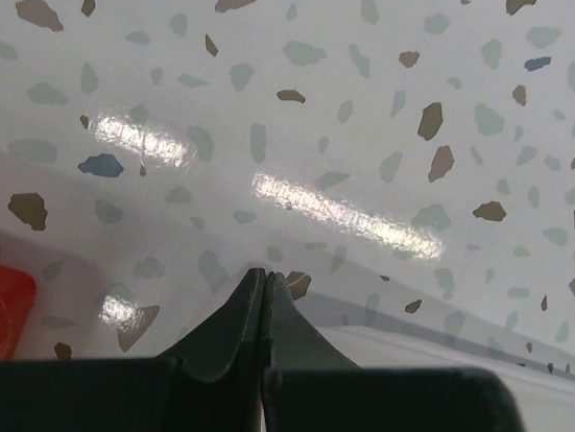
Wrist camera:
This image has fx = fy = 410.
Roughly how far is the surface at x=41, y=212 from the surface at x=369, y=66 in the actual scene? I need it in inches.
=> 6.8 in
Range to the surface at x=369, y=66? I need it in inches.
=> 8.1 in
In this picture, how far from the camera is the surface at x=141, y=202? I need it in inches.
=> 7.6 in
